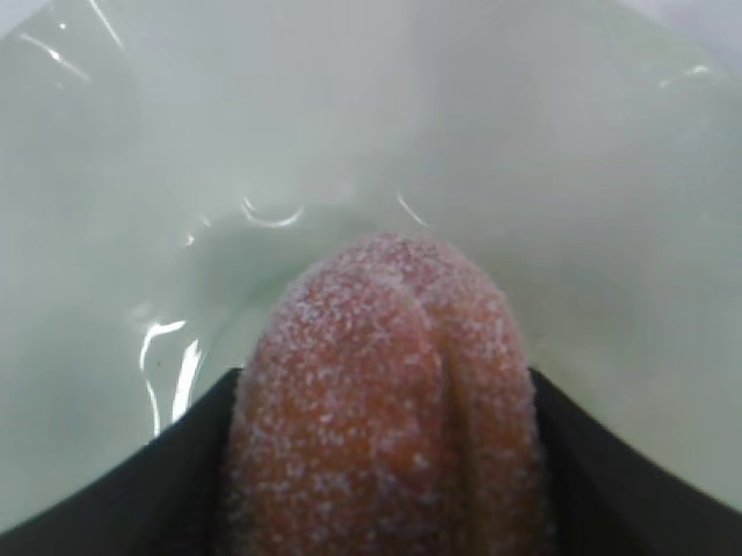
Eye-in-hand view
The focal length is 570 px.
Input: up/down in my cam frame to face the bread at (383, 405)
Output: up
